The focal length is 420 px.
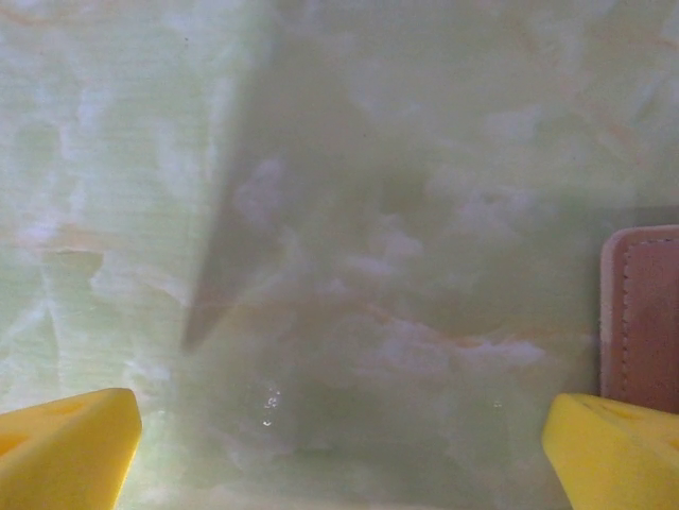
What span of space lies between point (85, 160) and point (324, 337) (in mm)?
69

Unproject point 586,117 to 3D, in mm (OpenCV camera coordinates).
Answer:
(51, -28, 85)

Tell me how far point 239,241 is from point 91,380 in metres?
0.052

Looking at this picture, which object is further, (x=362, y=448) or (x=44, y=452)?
(x=362, y=448)

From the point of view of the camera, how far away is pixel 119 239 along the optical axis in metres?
0.097

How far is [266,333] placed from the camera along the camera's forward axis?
0.315ft

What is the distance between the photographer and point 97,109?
3.71 inches

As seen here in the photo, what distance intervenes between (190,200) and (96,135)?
2.7cm

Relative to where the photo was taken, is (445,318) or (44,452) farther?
(445,318)

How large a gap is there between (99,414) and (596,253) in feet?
0.345

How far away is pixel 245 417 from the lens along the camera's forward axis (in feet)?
0.325

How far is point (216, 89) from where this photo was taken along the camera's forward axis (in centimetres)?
9.1

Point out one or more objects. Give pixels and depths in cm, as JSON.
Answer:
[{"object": "table", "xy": [318, 159], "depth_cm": 9.1}]

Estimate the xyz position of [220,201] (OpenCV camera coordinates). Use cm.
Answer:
(-2.7, -1.2, 9.4)

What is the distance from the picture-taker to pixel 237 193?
93 mm

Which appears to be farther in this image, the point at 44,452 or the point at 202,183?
the point at 202,183

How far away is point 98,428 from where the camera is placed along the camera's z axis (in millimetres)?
79

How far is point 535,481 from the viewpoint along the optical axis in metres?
0.094
